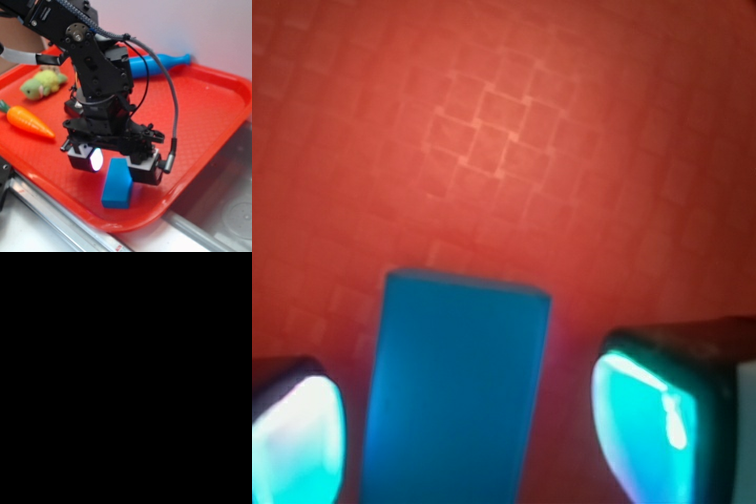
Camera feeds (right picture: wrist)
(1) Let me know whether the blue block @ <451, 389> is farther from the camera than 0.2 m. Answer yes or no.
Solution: No
